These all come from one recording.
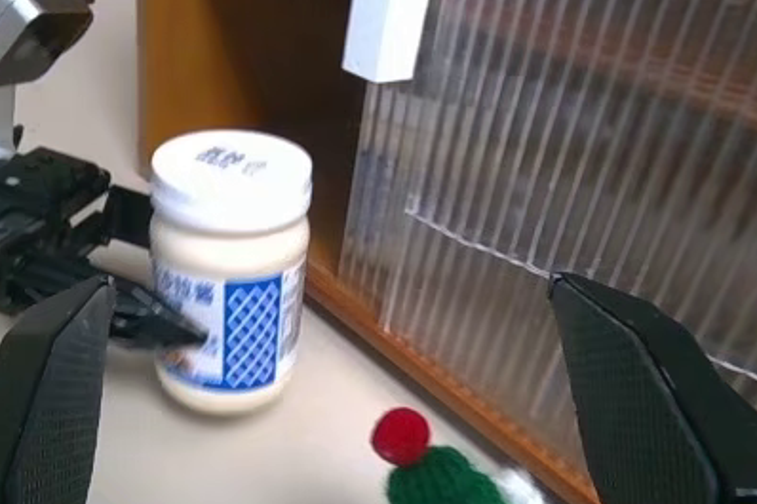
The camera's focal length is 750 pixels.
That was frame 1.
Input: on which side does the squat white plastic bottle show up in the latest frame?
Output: Left
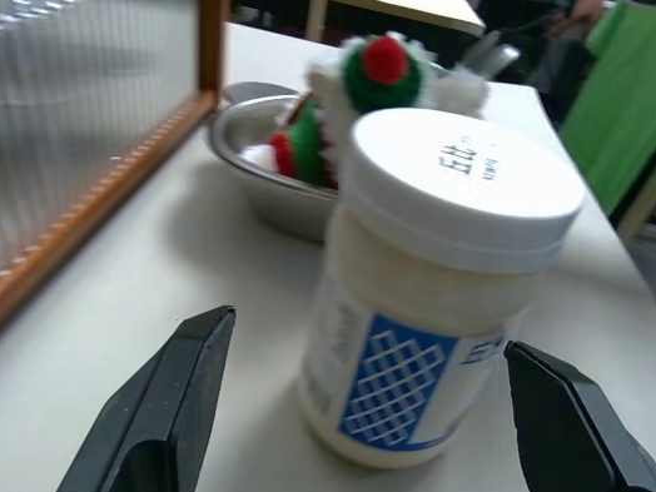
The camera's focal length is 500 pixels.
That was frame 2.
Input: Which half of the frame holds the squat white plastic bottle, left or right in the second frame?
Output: Right
